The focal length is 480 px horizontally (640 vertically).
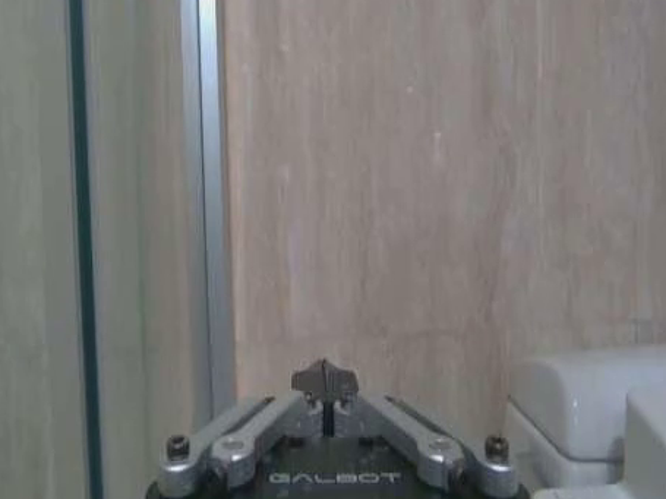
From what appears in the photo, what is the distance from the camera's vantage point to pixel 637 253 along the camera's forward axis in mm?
694

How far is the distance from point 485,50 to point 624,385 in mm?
360

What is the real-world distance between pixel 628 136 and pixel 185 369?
2.139 feet

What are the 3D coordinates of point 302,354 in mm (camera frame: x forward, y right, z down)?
(659, -44, 110)

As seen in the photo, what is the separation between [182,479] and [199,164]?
539mm

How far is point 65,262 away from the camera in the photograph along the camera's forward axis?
256mm

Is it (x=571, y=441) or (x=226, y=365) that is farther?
(x=226, y=365)

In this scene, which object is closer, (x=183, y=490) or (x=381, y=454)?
(x=183, y=490)

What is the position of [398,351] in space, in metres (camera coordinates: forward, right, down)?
(0.666, 0.090, 0.107)

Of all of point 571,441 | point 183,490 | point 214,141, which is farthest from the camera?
point 214,141

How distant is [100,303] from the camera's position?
27.4 cm

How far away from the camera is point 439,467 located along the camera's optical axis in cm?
12.5

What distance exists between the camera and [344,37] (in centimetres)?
66.0

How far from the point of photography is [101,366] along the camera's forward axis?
27.4cm

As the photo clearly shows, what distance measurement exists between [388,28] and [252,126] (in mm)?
217

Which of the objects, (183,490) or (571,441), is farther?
(571,441)

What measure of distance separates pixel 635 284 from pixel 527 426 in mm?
254

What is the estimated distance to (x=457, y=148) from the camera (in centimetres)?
66.6

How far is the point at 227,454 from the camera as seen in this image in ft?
0.408

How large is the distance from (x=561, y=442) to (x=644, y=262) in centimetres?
30.1

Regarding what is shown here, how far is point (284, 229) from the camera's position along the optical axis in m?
0.656

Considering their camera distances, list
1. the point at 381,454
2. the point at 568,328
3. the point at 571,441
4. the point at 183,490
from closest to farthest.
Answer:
the point at 183,490 → the point at 381,454 → the point at 571,441 → the point at 568,328

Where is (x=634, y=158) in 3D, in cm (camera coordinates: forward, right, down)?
(68.6, 42.3, -9.6)
